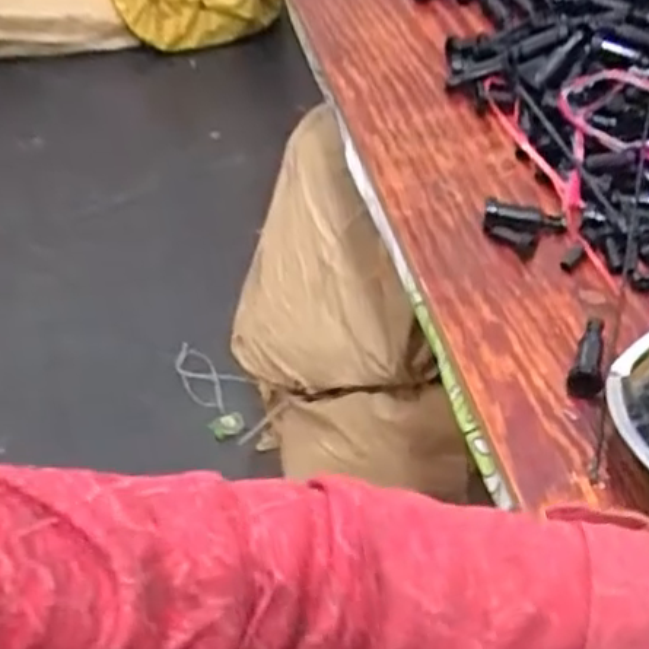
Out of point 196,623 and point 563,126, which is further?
point 563,126

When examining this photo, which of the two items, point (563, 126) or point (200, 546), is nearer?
point (200, 546)

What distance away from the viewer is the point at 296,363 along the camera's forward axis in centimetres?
114.1

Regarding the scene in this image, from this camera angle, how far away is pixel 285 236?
122.3 cm

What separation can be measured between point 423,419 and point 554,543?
2.420ft

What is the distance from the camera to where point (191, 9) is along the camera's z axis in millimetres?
2653

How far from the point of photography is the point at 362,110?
0.856 metres

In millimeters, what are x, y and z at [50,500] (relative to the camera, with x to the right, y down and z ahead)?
(-78, 53, 271)

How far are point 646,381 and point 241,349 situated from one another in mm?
833

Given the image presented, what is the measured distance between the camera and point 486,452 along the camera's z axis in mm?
584

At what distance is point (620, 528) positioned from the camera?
0.341 m

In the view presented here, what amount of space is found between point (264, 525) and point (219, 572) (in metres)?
0.032

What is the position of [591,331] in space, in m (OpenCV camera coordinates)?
(0.190, 0.004, 0.605)

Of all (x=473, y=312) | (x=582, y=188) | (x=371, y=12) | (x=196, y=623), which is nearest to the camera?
(x=196, y=623)

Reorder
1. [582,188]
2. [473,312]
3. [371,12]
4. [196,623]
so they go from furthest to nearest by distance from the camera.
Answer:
[371,12]
[582,188]
[473,312]
[196,623]

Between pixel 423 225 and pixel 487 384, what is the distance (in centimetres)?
17.6

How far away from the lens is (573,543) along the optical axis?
323mm

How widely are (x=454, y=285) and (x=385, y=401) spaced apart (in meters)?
0.465

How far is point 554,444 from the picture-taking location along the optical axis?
544 millimetres

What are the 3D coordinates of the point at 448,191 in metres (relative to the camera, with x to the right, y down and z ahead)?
(0.107, -0.109, 0.751)

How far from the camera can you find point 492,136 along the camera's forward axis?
810 mm

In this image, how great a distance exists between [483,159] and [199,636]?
0.585 meters
